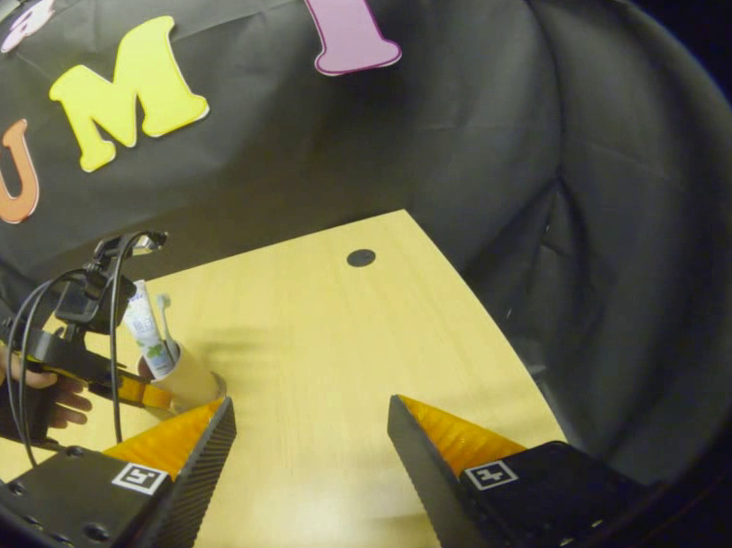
Ranking the spot at column 214, row 165 and the spot at column 319, row 347 by distance from the camera, which comes out farther?
A: the spot at column 214, row 165
B: the spot at column 319, row 347
-> A
How far away does the spot at column 345, row 501 sit from the point where this was shot?
A: 14.5in
B: 9.5in
C: 22.1in
D: 6.2in
-> B
Compute the depth of the spot at column 123, row 463 in camera coordinates.
A: 1.2in
B: 0.7in
C: 2.2in
D: 3.9in
-> C
In this picture, how far from the camera is the spot at column 510, row 307?
A: 19.7in
B: 79.8in
C: 39.6in
D: 160.5in
-> C
